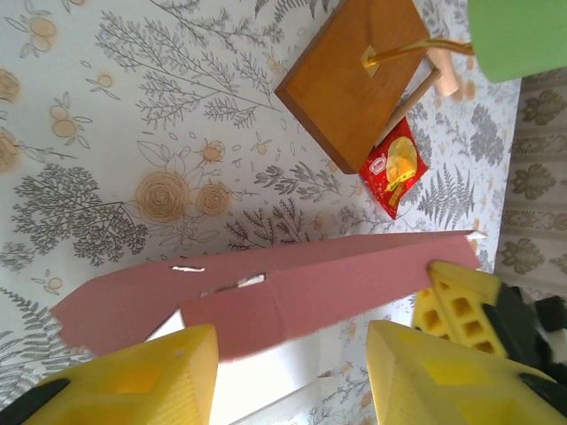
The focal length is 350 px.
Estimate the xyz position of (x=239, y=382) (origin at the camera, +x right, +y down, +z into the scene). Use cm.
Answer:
(-4.4, 15.7, 31.9)

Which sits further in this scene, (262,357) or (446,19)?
(446,19)

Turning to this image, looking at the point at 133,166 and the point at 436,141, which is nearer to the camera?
the point at 133,166

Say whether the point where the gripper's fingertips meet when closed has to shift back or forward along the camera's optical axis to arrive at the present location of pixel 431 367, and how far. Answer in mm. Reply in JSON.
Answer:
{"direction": "back", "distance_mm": 22}

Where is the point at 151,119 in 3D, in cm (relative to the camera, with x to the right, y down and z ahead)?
(-10.0, -7.0, 25.5)

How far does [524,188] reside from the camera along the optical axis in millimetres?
651

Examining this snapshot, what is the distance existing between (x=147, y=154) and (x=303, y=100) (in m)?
0.145

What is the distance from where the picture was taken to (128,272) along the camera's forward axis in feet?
0.751

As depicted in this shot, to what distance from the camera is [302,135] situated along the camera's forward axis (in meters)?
0.339

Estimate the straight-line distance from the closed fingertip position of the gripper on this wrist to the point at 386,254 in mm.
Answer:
107

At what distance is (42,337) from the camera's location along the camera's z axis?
226 mm

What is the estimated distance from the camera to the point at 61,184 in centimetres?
22.5

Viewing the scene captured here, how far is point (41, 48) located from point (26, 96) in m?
0.032

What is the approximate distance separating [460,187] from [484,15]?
372mm

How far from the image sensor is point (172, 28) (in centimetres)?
25.8

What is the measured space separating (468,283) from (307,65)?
228 millimetres

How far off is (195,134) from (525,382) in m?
0.261

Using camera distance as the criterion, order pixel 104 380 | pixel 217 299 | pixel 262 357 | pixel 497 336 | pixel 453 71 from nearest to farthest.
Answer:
pixel 104 380, pixel 217 299, pixel 497 336, pixel 262 357, pixel 453 71

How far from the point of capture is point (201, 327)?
0.088 meters

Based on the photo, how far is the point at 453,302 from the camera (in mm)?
191

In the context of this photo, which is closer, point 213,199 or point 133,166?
point 133,166

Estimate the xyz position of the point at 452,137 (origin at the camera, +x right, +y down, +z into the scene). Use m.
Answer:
(0.243, -0.110, 0.502)

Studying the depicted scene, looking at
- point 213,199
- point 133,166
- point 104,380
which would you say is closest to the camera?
point 104,380

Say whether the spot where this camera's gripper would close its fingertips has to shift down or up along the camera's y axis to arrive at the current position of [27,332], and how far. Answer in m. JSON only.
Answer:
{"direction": "down", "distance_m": 0.043}

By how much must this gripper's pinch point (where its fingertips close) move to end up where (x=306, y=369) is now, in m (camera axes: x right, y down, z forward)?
(0.020, 0.133, 0.274)

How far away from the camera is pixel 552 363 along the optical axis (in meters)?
0.192

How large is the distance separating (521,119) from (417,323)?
2.147 feet
